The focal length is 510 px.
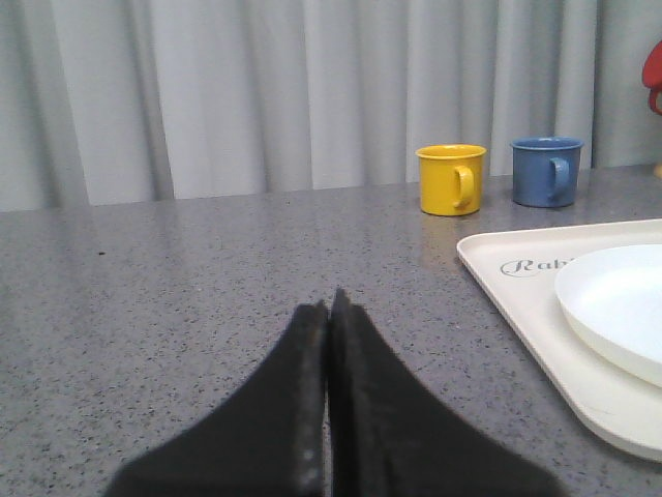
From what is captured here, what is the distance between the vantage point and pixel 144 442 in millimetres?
248

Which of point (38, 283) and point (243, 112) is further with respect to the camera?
point (243, 112)

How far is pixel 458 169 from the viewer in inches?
20.82

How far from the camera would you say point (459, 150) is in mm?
590

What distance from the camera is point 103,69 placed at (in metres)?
0.673

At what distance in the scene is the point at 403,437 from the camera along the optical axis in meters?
0.066

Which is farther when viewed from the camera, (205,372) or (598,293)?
(598,293)

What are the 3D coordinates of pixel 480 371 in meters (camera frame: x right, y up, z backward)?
(0.082, -0.080, -0.281)

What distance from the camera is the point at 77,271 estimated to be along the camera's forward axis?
1.580ft

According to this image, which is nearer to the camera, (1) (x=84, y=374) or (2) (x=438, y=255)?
(1) (x=84, y=374)

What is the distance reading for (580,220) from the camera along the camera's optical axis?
0.516 metres

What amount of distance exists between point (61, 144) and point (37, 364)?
480 mm

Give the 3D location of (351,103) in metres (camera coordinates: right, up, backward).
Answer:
(0.027, 0.168, -0.698)

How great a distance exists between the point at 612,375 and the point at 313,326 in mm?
228

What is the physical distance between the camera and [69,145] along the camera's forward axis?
715 mm

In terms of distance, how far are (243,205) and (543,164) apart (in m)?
0.373

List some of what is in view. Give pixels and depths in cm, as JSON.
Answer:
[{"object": "tray", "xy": [517, 299], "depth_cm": 35.8}]

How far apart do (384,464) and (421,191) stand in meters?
0.532
